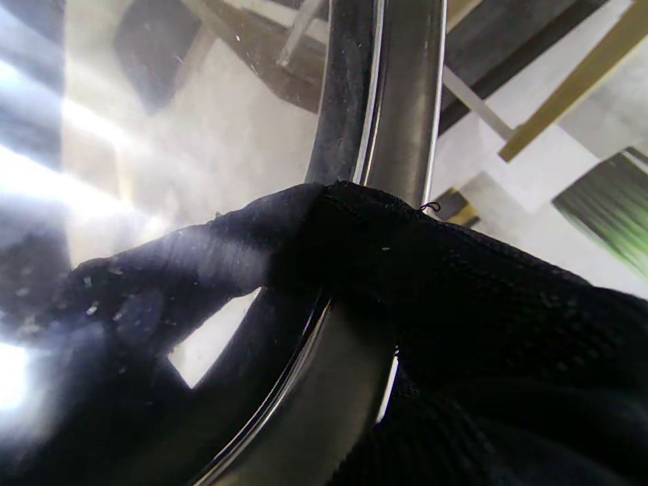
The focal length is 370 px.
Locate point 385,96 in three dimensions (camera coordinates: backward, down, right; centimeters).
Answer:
(-13.6, -5.4, 2.2)

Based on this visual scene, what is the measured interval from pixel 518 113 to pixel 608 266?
18.3 centimetres

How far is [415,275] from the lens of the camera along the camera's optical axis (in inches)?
2.88

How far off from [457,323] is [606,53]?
21.8 cm

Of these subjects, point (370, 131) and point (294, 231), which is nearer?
point (294, 231)

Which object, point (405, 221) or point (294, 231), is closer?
point (405, 221)

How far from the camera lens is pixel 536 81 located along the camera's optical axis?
40.9 cm

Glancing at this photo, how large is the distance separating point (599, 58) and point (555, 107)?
5.5 centimetres

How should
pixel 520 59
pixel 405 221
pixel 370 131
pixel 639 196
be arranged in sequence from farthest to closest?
pixel 520 59 → pixel 639 196 → pixel 370 131 → pixel 405 221

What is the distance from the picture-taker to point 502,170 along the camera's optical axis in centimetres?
38.9

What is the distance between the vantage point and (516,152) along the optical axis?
323mm

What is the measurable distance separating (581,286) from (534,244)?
1.148 ft

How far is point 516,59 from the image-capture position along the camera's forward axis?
42.3cm

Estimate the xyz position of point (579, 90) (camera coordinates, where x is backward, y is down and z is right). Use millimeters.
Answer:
(-231, -94, 158)

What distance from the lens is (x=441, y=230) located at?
0.076 meters

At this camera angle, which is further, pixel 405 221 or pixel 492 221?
pixel 492 221

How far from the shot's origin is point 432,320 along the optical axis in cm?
6.8

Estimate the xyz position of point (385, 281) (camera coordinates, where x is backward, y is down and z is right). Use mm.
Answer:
(-79, 8, 13)

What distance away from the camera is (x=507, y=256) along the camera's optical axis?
0.219ft

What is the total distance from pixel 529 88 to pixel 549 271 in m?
0.432

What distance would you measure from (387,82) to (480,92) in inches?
13.78

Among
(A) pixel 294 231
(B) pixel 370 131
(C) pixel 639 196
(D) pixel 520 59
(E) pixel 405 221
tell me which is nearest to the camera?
(E) pixel 405 221

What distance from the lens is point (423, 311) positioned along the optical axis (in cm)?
7.0
